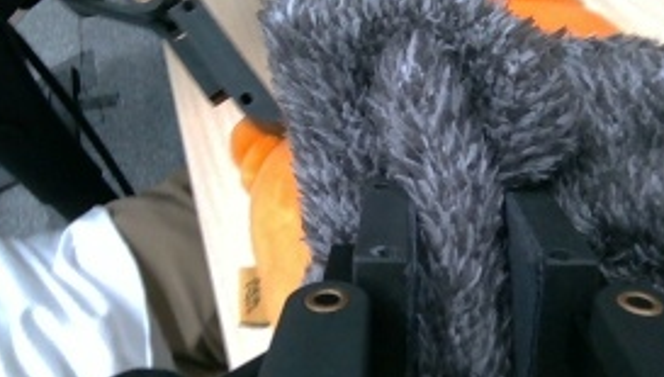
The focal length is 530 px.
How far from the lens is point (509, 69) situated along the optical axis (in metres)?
0.08

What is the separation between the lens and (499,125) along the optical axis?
8.3 centimetres

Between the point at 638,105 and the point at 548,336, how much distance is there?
4.2cm

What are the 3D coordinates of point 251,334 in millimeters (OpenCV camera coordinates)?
(-30, 57, 213)

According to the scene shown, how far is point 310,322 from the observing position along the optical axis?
0.07 meters

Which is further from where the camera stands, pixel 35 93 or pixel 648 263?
pixel 35 93

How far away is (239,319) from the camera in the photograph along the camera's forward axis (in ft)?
0.71

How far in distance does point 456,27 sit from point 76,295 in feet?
1.03

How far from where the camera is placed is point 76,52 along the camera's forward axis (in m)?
1.54

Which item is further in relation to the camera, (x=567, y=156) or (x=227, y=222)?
(x=227, y=222)

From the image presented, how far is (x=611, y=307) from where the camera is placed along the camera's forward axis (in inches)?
2.52

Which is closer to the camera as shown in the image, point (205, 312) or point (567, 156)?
point (567, 156)

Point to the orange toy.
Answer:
[271, 205]

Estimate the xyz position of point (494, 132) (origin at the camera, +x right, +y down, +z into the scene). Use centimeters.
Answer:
(2.7, -0.9, 8.3)

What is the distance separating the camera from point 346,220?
0.09 meters

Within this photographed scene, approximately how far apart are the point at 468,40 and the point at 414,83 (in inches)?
0.44

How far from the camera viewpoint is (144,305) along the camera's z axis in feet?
1.08

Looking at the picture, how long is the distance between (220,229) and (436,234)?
0.566 ft
